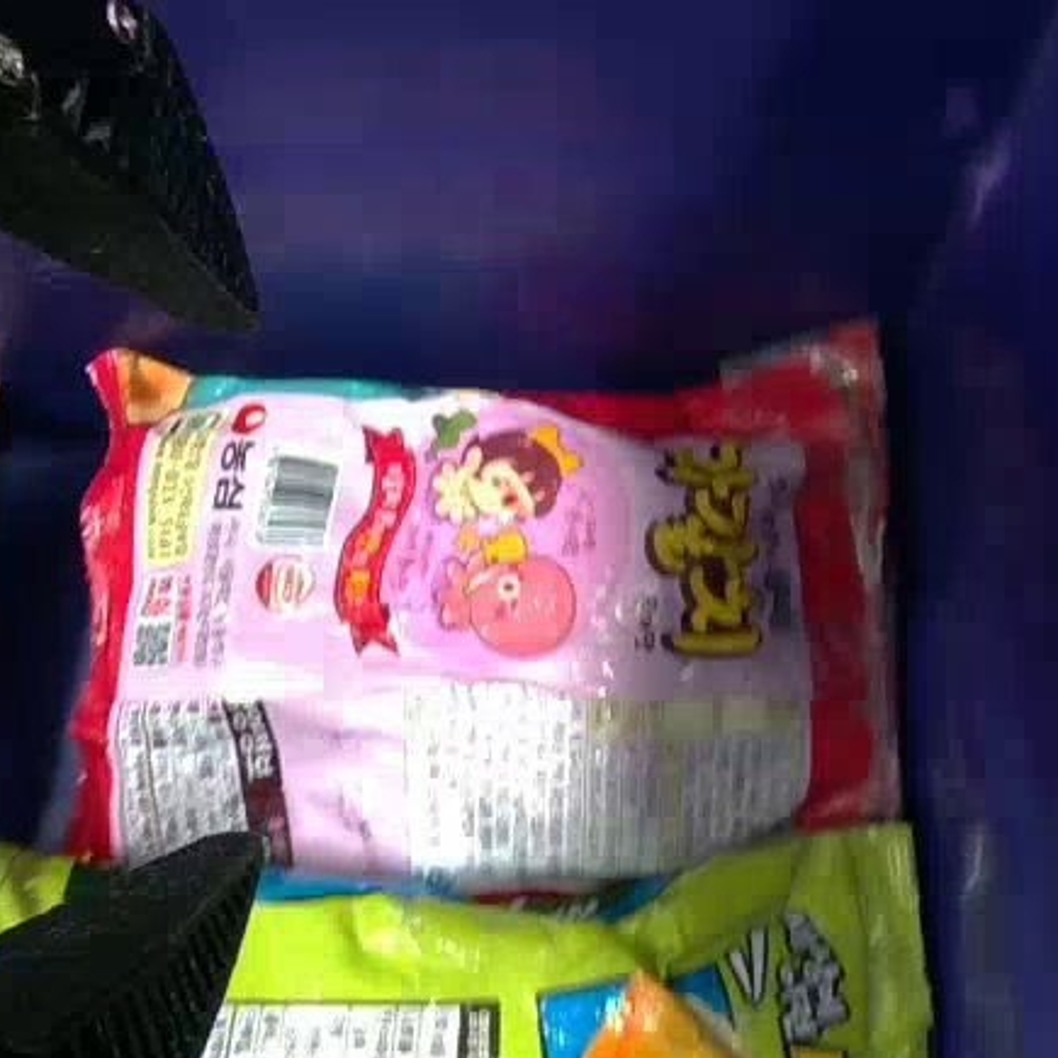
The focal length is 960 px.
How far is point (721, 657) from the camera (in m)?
0.250
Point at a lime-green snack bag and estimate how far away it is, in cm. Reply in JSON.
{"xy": [395, 1027], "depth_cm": 20.4}
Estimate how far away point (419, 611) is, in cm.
24.6
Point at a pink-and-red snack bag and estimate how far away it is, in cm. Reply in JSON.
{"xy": [458, 633], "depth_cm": 24.5}
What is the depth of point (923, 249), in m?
0.257
